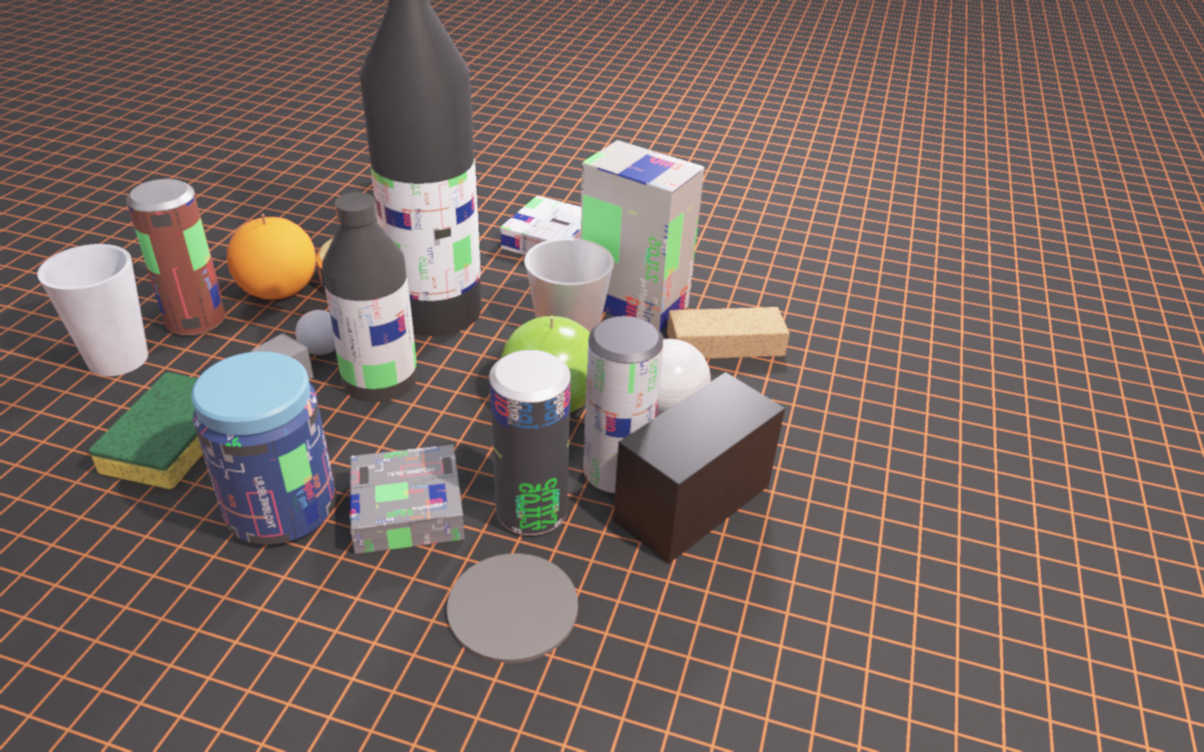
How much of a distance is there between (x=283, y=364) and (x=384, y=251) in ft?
0.439

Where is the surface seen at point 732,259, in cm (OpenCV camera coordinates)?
(13.9, -12.4, 99.3)

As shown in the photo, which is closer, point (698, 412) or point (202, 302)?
point (698, 412)

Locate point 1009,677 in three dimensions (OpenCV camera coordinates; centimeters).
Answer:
(26.2, 19.4, 60.0)

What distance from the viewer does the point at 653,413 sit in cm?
67.6

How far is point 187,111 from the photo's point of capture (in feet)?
4.063

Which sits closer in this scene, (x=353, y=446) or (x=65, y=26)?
(x=353, y=446)

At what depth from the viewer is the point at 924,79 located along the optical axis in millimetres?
1434

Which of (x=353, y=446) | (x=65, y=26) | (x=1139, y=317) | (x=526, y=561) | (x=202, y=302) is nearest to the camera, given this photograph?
(x=526, y=561)

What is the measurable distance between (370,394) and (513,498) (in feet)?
0.650

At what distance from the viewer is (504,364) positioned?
618 mm

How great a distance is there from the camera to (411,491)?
2.205ft

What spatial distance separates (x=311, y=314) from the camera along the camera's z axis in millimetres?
817

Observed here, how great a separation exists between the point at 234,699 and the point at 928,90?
49.63 inches

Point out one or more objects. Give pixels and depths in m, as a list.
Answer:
- can (177,256): 0.798 m
- block (695,465): 0.627 m

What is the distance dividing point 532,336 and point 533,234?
0.824 ft

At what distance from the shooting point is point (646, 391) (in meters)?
0.654

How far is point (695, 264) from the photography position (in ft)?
3.224
